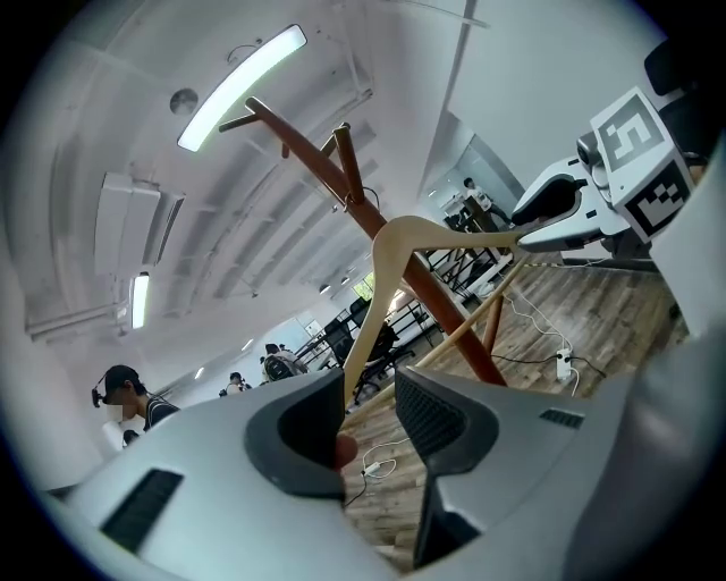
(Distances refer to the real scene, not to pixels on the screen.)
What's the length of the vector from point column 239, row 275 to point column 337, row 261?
roughly 8.2 feet
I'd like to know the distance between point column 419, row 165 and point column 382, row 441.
Estimated: 13.2 feet.
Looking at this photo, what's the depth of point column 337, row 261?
Roughly 15.1 feet from the viewpoint.
